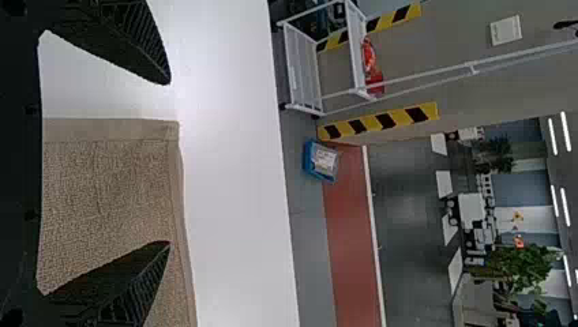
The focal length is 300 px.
pixel (89, 211) distance from viewpoint (meters):
0.2
pixel (105, 202)/pixel (372, 292) farther from lens:
pixel (372, 292)
distance from pixel (438, 312) to pixel (372, 292) (meters):
2.7
range to pixel (455, 187) (meters):
7.8
